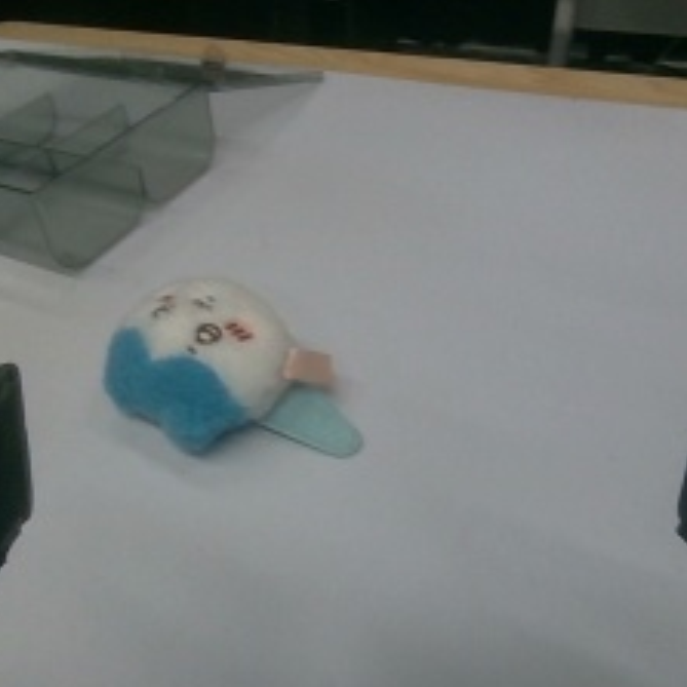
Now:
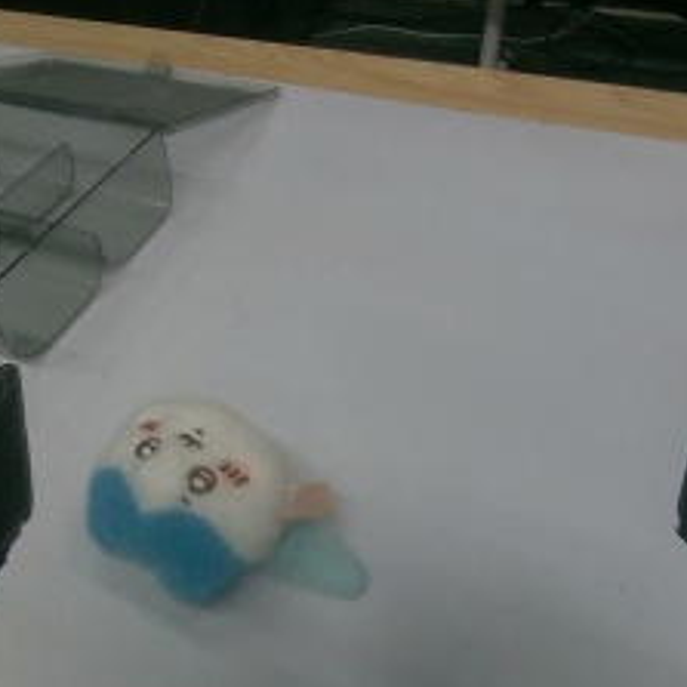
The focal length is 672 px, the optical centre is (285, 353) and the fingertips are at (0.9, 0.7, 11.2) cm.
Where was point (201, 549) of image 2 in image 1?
[202, 391]
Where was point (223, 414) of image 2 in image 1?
[234, 288]
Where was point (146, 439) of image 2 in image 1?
[162, 305]
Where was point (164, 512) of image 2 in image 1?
[172, 359]
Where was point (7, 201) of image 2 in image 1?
[65, 144]
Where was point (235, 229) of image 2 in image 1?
[270, 178]
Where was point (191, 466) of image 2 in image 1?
[199, 323]
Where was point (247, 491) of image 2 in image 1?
[250, 345]
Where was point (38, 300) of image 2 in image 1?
[84, 228]
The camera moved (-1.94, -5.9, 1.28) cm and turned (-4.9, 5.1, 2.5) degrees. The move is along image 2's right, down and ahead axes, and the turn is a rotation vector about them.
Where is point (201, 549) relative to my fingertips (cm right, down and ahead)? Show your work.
Same point in image 1: (202, 391)
Lens distortion: small
With the camera's turn undone = (202, 391) rotated by (4.9, -5.1, -2.5) degrees = (141, 339)
Parallax in y = 339 − 549 = -210 px
Pixels from centre = 339 − 353 = -14 px
Depth = (focal length × move down − pixels from centre × move ahead) / parallax = (672 × (-5.9) − (-14) × 1.28) / (-210) = (-3964.8 − (-17.92)) / (-210) = -3946.88 / (-210) = 18.8 cm
Right of the camera = (x − centre x) × depth / focal length = (201 − 285) × 18.8 / 672 = -2.4 cm
Down from the camera = (y − centre y) × depth / focal length = (549 − 353) × 18.8 / 672 = 5.5 cm
From the fingertips = (right, down, depth) − fingertips = (-2.4, 5.5, 18.8) − (0.9, 0.7, 11.2) = (-3.3, 4.8, 7.6) cm
If I closed now, would that point be between the fingertips? no
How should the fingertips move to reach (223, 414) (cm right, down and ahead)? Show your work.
Same point in image 1: (234, 288)
Lens distortion: small
With the camera's turn undone = (234, 288) rotated by (4.9, -5.1, -2.5) degrees = (168, 232)
Parallax in y = 232 − 414 = -182 px
Pixels from centre = 232 − 353 = -121 px
Depth = (focal length × move down − pixels from centre × move ahead) / parallax = (672 × (-5.9) − (-121) × 1.28) / (-182) = (-3964.8 − (-154.88)) / (-182) = -3809.92 / (-182) = 20.9 cm
Right of the camera = (x − centre x) × depth / focal length = (223 − 285) × 20.9 / 672 = -1.9 cm
Down from the camera = (y − centre y) × depth / focal length = (414 − 353) × 20.9 / 672 = 1.9 cm
From the fingertips = (right, down, depth) − fingertips = (-1.9, 1.9, 20.9) − (0.9, 0.7, 11.2) = (-2.8, 1.2, 9.7) cm
If I closed now, would that point be between the fingertips? no
